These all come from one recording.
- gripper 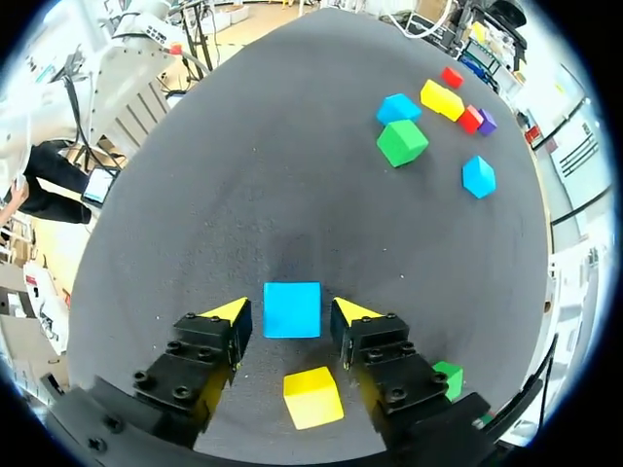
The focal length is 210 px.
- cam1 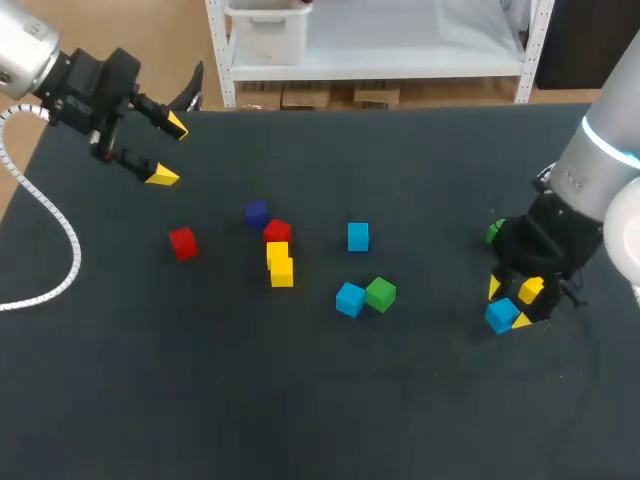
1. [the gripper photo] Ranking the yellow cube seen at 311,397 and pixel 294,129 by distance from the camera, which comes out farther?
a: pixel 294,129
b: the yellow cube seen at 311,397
a
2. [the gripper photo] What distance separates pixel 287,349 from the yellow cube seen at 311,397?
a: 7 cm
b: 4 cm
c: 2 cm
b
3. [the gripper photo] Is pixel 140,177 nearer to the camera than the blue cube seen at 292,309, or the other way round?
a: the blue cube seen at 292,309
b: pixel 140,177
a
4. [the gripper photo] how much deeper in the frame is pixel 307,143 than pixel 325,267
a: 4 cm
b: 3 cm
b
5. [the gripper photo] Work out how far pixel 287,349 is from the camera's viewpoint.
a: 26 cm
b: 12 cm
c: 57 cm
b
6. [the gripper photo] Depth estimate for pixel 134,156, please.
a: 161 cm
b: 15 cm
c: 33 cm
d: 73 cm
b
